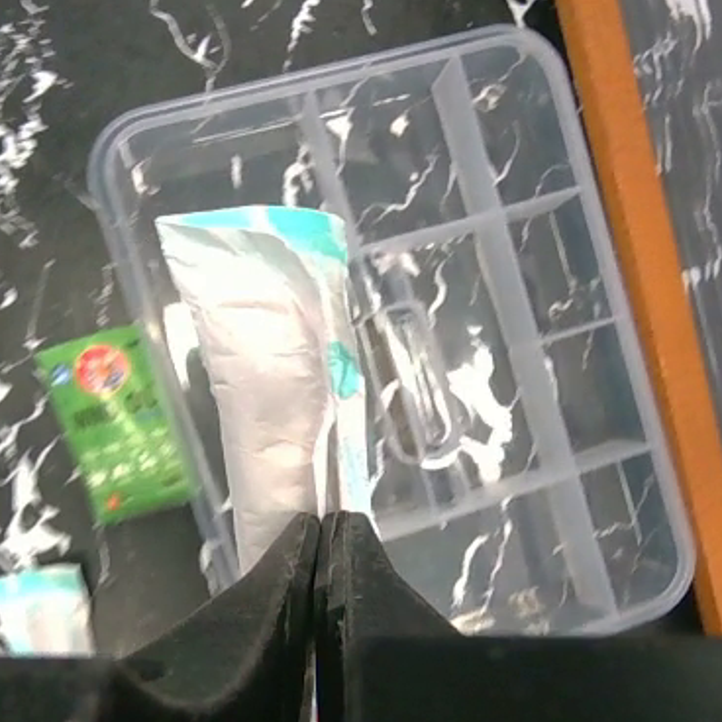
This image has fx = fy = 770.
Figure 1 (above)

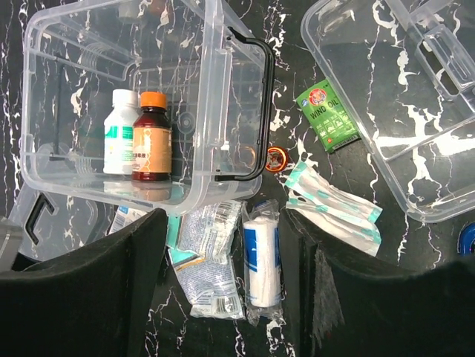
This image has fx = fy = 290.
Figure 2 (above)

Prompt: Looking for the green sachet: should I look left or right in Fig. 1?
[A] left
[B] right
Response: A

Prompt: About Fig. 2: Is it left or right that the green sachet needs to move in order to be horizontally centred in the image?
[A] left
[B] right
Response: A

